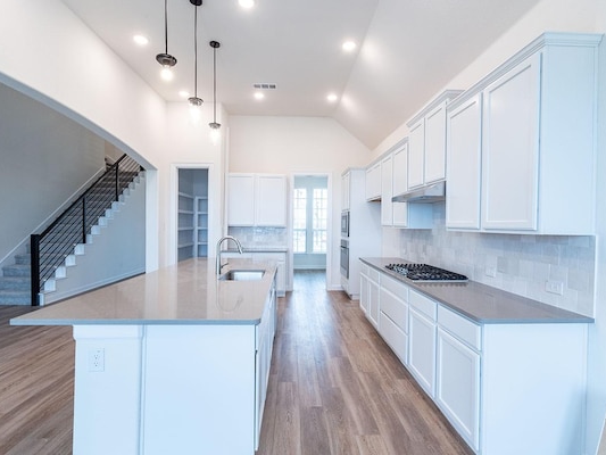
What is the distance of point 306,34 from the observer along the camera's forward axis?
150 inches

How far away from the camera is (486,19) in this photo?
2520 millimetres

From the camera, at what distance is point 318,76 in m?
4.91

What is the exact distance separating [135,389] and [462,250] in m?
2.90

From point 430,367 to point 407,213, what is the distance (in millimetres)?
1887

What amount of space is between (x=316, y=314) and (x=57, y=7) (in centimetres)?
478

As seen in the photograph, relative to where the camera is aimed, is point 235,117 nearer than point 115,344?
No

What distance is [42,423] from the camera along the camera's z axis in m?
2.21

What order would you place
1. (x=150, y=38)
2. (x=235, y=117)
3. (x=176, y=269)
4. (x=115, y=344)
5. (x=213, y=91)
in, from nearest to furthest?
1. (x=115, y=344)
2. (x=176, y=269)
3. (x=150, y=38)
4. (x=213, y=91)
5. (x=235, y=117)

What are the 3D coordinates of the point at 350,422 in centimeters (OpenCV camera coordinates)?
(34, 139, 227)

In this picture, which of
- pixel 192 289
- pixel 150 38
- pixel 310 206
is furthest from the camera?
pixel 310 206

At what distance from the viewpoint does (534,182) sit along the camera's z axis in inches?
68.7

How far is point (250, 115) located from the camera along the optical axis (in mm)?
6670

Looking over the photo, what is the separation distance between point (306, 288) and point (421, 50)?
5.03 metres

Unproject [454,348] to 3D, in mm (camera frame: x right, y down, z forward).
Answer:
(981, 786, 2069)

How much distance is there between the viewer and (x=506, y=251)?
8.14 ft

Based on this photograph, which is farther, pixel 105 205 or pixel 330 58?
pixel 105 205

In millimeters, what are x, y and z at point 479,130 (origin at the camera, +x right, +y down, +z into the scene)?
(1221, -673, 2208)

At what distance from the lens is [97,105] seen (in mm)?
3904

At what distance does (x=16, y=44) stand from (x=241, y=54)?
2363 millimetres

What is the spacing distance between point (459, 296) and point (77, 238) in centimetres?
690

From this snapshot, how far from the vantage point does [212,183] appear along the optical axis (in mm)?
5884

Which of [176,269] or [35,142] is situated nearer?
[176,269]
